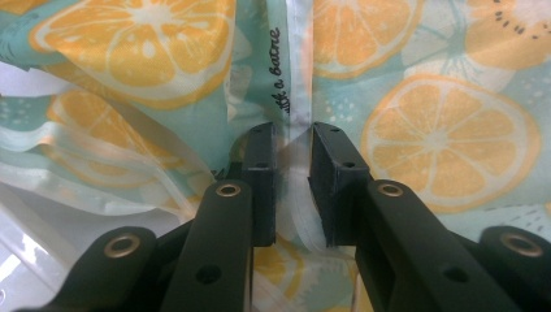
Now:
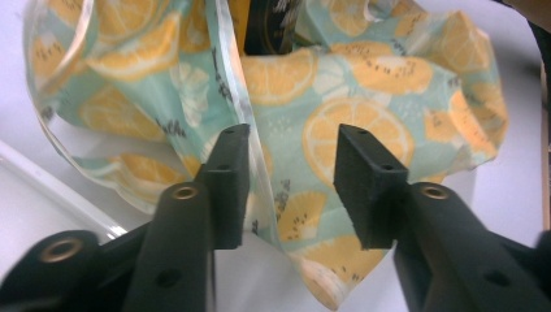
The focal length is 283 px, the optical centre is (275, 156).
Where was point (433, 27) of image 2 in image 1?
out of view
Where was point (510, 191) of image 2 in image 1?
out of view
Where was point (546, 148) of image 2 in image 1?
out of view
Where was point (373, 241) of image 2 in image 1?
on the gripper
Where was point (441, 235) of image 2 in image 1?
on the gripper
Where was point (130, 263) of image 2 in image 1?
on the gripper
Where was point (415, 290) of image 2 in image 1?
on the gripper
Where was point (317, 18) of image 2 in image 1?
out of view
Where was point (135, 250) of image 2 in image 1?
on the gripper
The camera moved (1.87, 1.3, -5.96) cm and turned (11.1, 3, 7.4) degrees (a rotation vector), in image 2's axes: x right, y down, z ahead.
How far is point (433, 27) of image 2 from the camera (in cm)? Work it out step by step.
Same point in image 1: out of view, so can't triangulate
Estimated depth ≈ 18.9 cm
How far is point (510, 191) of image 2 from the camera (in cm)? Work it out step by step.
Same point in image 1: out of view, so can't triangulate
Estimated depth ≈ 20.5 cm
